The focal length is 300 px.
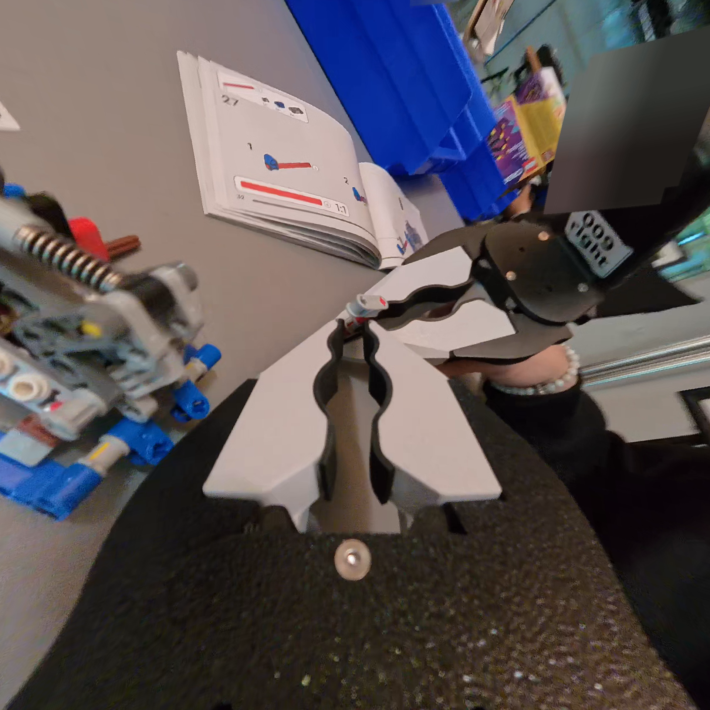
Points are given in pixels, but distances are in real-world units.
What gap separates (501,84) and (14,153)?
535.9 cm

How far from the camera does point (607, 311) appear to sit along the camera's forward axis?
92.9cm

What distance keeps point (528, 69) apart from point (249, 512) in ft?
10.247

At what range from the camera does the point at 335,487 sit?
0.147 metres

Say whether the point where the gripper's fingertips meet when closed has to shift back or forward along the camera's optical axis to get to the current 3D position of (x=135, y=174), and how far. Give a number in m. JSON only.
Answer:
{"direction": "back", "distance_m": 0.028}

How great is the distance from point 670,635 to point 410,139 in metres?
0.397

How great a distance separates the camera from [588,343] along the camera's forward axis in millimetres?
3434

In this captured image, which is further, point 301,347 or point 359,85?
point 359,85

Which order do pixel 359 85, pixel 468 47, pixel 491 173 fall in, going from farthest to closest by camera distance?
pixel 468 47, pixel 491 173, pixel 359 85

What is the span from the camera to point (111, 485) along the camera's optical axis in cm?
8.9

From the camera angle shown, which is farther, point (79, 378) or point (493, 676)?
point (79, 378)

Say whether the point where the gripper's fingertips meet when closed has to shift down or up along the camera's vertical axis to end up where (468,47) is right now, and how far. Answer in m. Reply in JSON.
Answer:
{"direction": "up", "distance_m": 0.837}

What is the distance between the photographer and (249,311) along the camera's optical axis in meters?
0.144

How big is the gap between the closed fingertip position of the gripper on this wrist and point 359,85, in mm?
276

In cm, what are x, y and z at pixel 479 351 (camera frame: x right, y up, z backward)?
(6.6, 0.2, -15.8)

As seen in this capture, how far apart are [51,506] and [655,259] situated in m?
1.898

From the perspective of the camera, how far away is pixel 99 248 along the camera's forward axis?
0.319 ft

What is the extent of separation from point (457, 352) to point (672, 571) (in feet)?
0.629

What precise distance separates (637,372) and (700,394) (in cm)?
342.3

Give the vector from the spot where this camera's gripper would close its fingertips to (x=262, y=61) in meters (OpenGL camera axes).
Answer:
(-0.069, 0.204, -0.069)

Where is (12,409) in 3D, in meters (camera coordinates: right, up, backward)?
(-0.082, -0.013, -0.071)

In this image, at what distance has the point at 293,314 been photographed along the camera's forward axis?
0.164 metres

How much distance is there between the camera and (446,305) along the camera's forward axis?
0.216m

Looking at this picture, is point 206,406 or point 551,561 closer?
point 551,561

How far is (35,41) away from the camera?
113 mm

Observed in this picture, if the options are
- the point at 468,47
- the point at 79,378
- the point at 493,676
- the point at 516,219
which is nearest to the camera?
the point at 493,676

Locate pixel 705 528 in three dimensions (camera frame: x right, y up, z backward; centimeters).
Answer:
(21.8, -10.8, -18.6)
